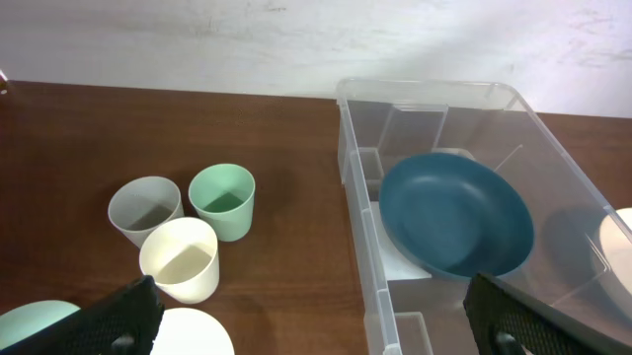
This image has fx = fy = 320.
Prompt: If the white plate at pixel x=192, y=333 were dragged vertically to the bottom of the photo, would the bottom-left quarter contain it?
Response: yes

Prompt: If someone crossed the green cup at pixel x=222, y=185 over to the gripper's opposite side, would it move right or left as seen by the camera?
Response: right

